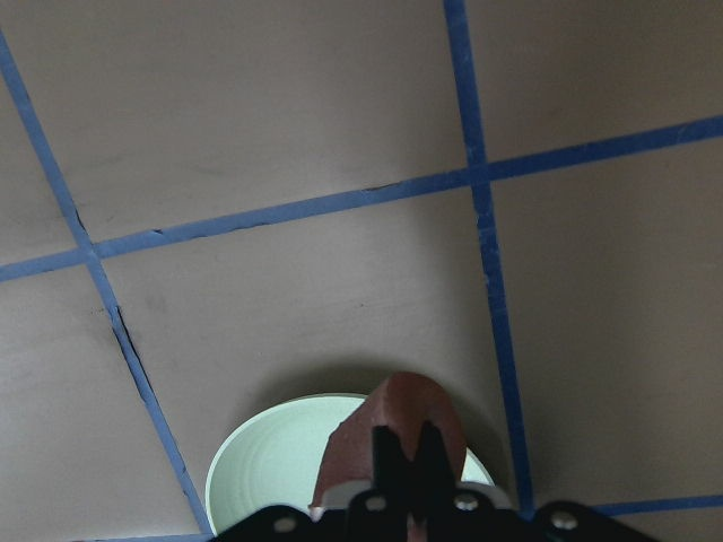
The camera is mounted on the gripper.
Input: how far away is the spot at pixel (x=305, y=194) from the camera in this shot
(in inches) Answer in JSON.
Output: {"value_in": 11.5}
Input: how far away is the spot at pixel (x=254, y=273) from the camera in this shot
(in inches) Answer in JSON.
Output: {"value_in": 12.3}
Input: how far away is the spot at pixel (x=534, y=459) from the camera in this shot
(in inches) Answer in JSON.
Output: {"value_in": 13.3}
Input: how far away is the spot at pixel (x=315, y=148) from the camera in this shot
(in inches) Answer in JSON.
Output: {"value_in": 11.1}
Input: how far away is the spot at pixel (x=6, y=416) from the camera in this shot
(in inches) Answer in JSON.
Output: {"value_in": 15.0}
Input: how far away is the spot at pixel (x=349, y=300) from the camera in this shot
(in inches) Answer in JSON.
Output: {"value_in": 12.3}
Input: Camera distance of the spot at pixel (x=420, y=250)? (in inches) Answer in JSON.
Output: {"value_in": 11.6}
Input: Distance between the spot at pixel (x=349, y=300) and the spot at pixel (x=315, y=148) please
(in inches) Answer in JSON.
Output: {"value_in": 3.6}
